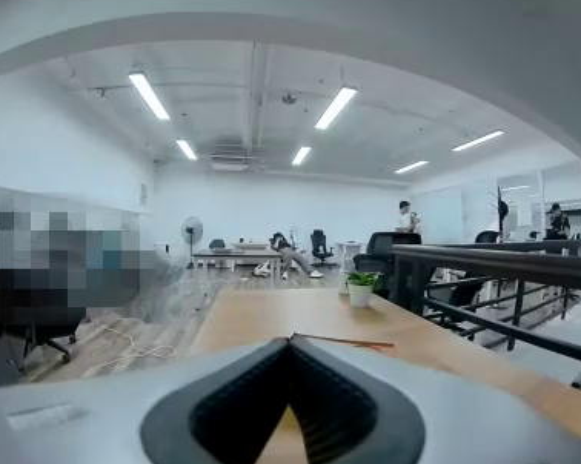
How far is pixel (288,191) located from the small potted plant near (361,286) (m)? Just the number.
5.41

